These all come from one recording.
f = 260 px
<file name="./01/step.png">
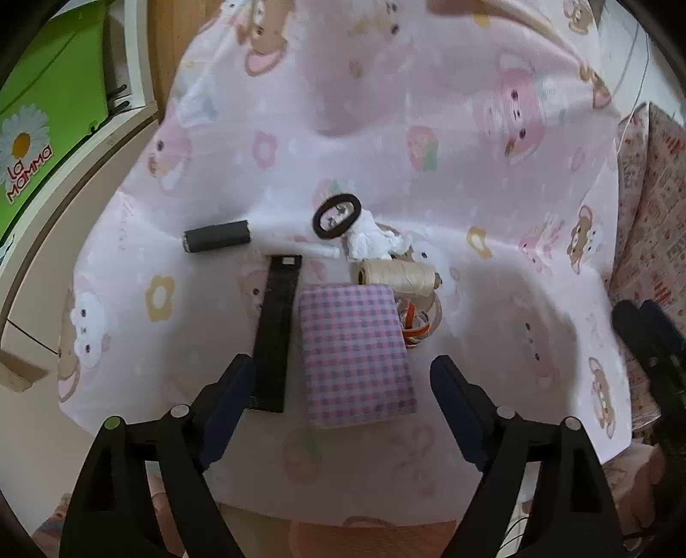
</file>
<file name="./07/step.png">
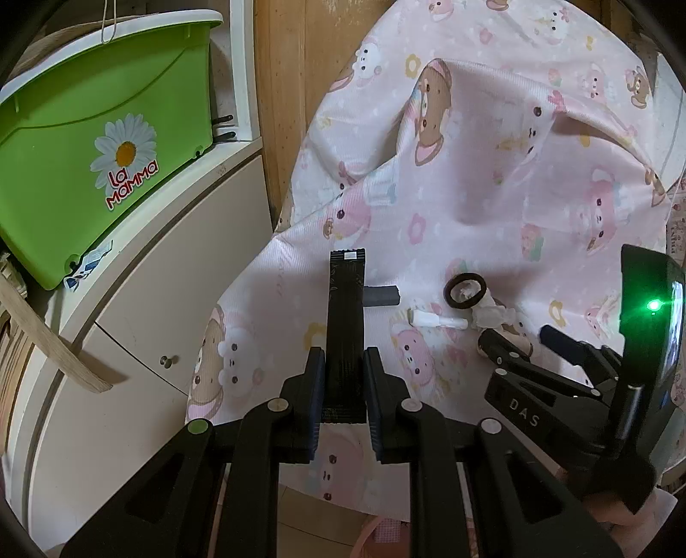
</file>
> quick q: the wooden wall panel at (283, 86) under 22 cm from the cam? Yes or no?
No.
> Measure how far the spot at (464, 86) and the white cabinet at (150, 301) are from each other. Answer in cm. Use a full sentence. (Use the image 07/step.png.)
The actual distance between the spot at (464, 86) and the white cabinet at (150, 301) is close to 43.6 cm.
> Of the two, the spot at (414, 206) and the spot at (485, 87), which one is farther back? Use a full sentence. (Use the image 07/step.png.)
Comparing the spot at (414, 206) with the spot at (485, 87), the object at greater depth is the spot at (414, 206).
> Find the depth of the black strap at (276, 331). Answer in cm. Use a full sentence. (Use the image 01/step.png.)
The photo places the black strap at (276, 331) at a depth of 14.8 cm.
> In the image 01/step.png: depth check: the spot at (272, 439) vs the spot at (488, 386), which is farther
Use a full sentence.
Comparing the spot at (272, 439) with the spot at (488, 386), the object at greater depth is the spot at (488, 386).
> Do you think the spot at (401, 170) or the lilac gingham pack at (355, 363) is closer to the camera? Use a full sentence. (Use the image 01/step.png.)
In the depth comparison of the spot at (401, 170) and the lilac gingham pack at (355, 363), the closer one is the lilac gingham pack at (355, 363).
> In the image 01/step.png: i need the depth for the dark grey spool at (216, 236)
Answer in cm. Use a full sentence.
The dark grey spool at (216, 236) appears at a camera distance of 16.8 cm.
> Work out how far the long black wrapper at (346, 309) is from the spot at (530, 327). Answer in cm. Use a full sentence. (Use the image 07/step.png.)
The vector from the long black wrapper at (346, 309) to the spot at (530, 327) has a length of 20.8 cm.
